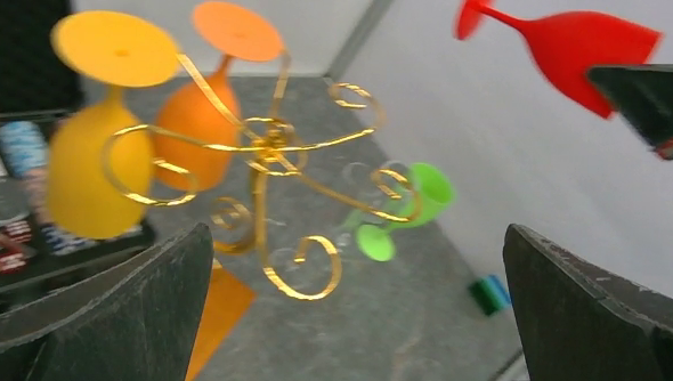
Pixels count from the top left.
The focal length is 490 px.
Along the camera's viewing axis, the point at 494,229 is 37.7 inches out.
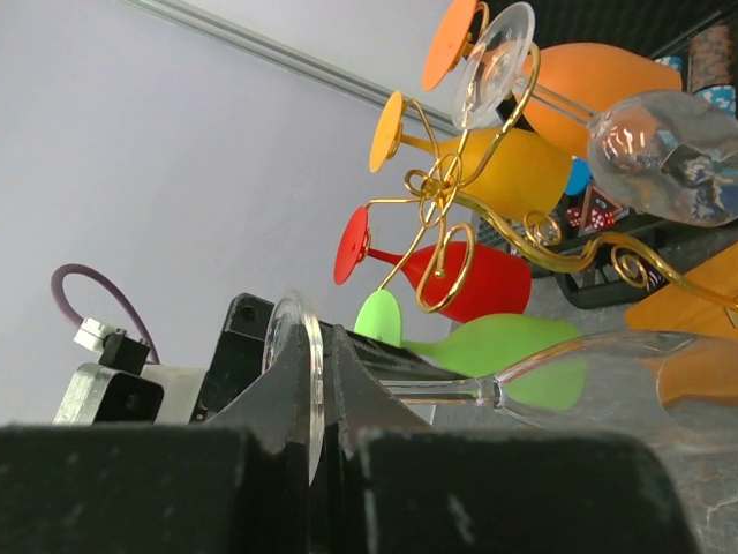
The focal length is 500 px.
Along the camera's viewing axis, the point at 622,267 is 16.5 inches out.
